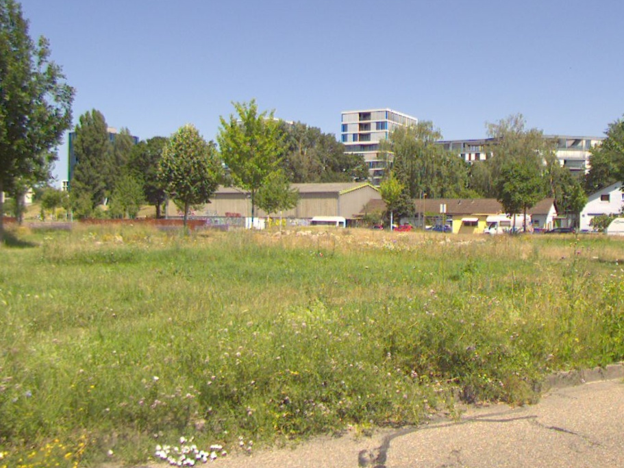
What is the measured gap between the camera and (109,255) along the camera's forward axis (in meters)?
19.4

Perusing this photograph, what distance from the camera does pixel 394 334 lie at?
5.89m

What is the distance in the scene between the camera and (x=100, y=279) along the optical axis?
1281 centimetres

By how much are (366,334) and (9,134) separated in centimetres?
2500

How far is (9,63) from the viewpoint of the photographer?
2439 centimetres

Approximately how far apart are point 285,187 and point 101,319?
6862 centimetres

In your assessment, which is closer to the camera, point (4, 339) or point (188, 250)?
point (4, 339)

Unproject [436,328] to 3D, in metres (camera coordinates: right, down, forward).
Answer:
(1.14, 0.83, 6.08)

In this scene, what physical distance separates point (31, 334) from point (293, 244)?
1450 cm

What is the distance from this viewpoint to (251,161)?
3257cm

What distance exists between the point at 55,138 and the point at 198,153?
20.9m

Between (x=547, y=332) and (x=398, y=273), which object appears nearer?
(x=547, y=332)

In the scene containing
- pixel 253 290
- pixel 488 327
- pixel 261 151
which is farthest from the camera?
pixel 261 151

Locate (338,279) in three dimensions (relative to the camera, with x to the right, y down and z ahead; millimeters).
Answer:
(543, 885, 13799)

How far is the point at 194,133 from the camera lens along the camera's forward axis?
4900cm

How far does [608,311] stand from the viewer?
7.66 meters

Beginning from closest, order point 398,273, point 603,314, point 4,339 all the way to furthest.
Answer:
point 4,339
point 603,314
point 398,273

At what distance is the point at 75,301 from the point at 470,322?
5747 millimetres

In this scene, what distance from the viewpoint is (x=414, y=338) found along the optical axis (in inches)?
243

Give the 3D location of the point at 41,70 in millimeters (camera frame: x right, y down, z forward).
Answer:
(-10709, -6236, 27385)

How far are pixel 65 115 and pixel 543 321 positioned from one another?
24794mm

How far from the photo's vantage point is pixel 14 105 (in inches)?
998

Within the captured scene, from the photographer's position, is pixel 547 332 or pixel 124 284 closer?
pixel 547 332
